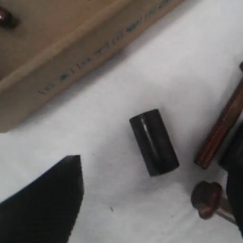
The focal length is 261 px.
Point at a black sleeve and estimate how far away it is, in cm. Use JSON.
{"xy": [153, 142], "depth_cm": 12.7}
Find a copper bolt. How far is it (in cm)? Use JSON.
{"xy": [234, 109], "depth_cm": 13.9}
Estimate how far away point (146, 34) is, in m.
0.148
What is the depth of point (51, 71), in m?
0.101
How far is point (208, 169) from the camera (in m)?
0.143
